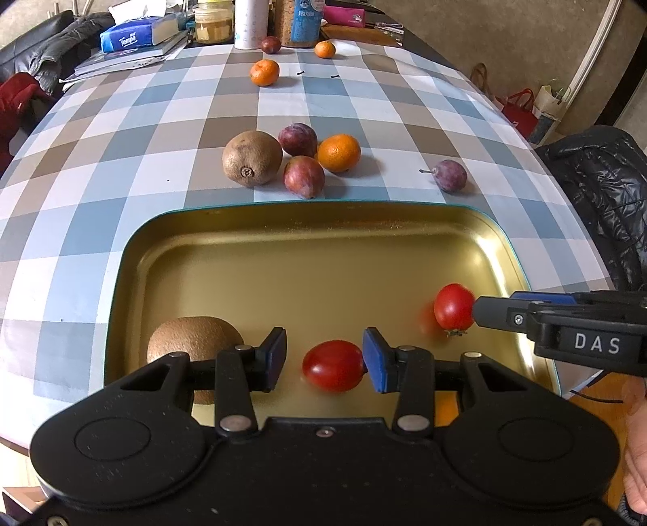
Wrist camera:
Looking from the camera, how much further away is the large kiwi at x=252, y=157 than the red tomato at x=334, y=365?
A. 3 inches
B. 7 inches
A. 3 inches
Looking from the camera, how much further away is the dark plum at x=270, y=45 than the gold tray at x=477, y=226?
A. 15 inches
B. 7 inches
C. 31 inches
B. 7 inches
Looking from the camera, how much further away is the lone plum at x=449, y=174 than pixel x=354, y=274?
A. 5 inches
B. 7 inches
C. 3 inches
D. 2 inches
D. 2 inches
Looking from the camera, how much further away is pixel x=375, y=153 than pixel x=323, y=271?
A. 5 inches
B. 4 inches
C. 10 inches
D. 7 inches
B. 4 inches
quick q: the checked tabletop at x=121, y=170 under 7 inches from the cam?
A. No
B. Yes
A. No
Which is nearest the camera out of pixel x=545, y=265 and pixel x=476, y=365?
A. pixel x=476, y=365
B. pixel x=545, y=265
A. pixel x=476, y=365
